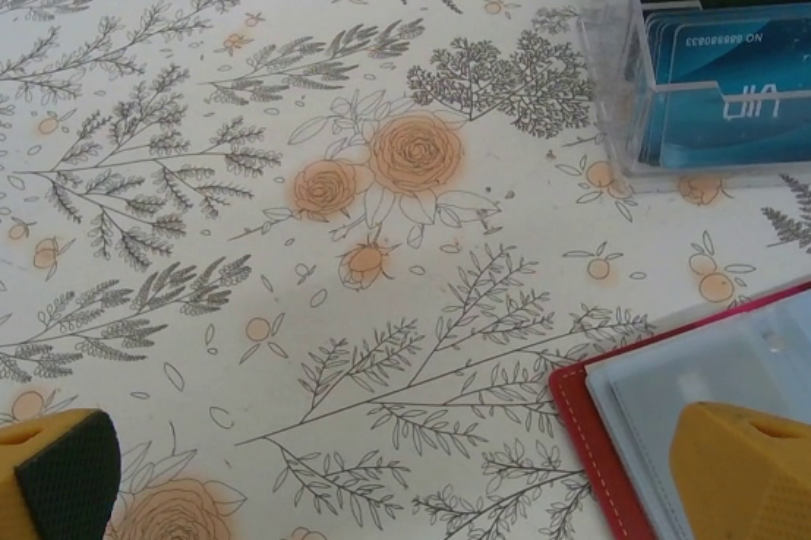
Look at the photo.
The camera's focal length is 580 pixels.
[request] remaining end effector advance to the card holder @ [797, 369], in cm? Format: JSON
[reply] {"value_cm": 8.2}
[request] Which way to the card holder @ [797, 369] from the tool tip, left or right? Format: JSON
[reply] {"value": "right"}
